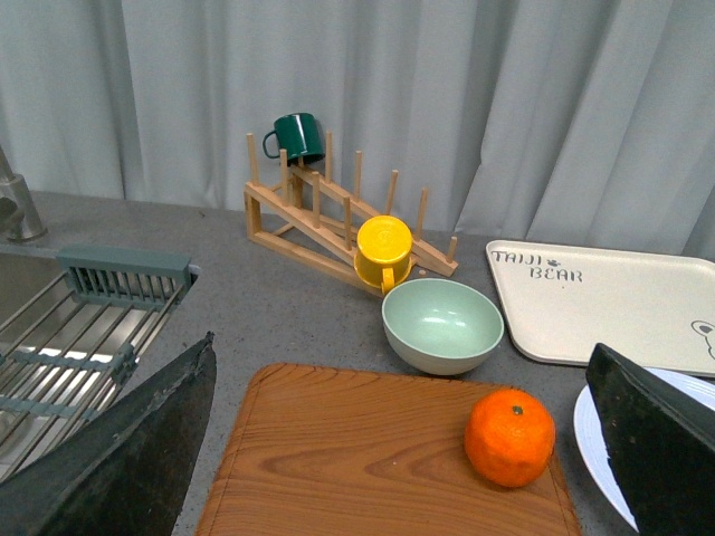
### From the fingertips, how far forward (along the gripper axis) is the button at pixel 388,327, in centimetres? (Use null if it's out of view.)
null

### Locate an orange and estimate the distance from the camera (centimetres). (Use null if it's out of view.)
511,437, 35.8cm

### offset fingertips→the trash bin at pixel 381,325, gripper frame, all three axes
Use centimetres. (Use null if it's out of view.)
null

